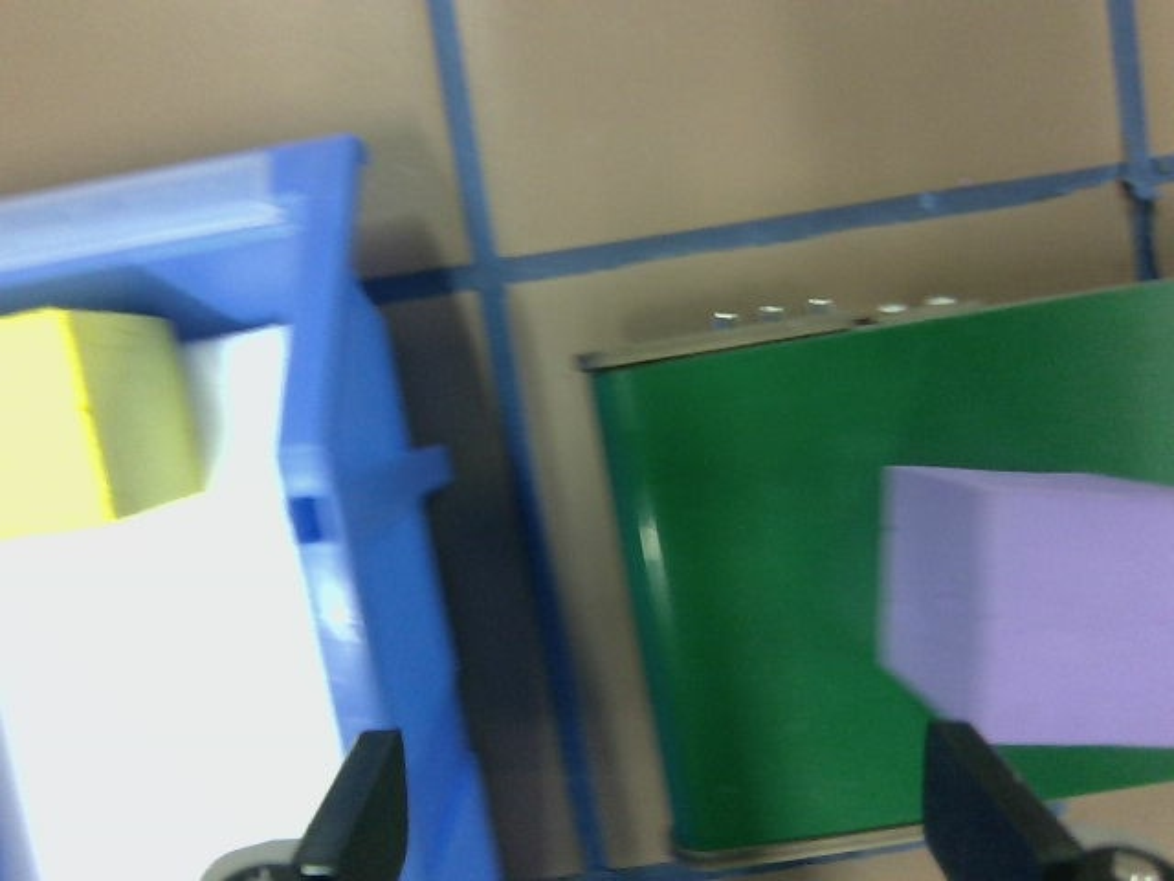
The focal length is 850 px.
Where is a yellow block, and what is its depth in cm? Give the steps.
Location: (112, 356)
Edge pixels: (101, 312), (101, 522)
Span in the image = 522 - 312 = 210 px
Real span: about 6.5 cm
Distance from the camera = focal length * real span / span in the image = 850 * 6.5 / 210 = 26.3 cm
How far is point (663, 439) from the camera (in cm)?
26.4
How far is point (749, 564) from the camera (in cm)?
26.6
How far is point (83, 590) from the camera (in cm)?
30.7
